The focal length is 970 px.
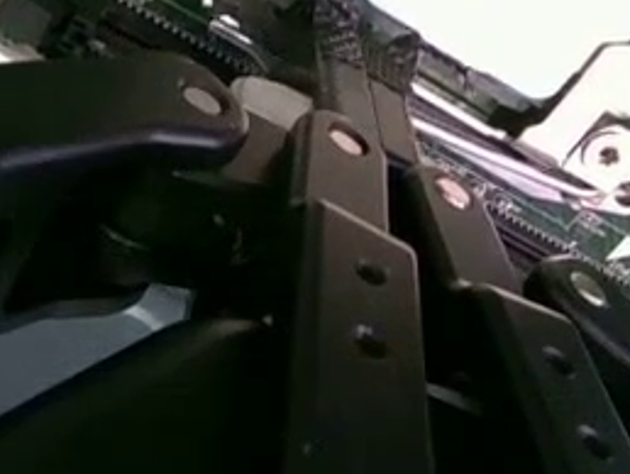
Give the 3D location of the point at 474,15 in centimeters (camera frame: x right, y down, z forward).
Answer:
(2.5, -3.5, 15.0)

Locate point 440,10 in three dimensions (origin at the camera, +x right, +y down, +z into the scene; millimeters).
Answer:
(19, -35, 149)

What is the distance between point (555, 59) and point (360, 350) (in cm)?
8.9

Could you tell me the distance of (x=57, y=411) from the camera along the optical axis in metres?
0.073

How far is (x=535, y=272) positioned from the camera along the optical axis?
0.118 metres

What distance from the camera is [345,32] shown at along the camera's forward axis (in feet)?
0.482

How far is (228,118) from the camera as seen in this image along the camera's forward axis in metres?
0.109

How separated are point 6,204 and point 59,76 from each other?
0.017 m

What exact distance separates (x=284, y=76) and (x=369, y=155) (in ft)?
0.118

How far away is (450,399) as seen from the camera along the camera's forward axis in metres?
0.094

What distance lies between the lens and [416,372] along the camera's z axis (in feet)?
0.274

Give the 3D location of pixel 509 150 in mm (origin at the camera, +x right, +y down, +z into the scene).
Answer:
(34, -15, 170)

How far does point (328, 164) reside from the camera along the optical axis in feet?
0.360

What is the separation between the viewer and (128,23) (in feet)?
0.499

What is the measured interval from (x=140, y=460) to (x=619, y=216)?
0.131 meters

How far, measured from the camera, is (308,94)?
0.439ft
